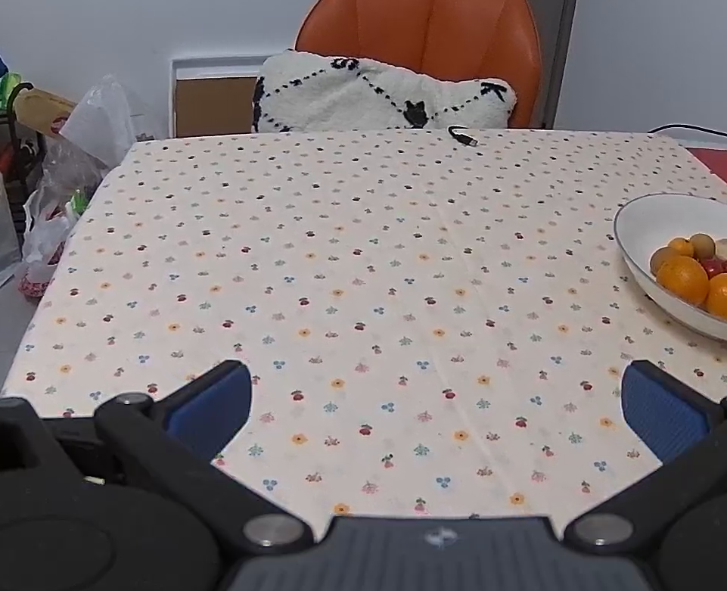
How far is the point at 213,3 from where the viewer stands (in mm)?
1554

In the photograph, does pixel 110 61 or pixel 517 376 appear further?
pixel 110 61

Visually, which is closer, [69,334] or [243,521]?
[243,521]

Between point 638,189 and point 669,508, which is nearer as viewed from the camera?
point 669,508

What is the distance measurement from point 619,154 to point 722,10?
2.723ft

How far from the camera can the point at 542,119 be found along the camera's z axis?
1.958 m

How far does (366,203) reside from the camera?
50.6 centimetres

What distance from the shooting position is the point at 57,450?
78 millimetres

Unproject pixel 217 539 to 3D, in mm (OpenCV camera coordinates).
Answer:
(-19, 31, 65)

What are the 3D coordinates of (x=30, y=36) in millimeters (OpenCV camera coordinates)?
(-1141, -799, 1485)

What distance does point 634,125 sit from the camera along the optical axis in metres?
1.473

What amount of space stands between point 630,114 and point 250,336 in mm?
1517

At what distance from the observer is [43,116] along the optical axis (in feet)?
4.941

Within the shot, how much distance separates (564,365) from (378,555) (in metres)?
0.315

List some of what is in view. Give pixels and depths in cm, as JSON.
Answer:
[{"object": "tablecloth", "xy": [370, 256], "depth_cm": 44.1}]

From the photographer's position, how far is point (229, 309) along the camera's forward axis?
38.4cm

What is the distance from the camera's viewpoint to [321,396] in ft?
1.068

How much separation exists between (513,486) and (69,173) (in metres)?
1.733
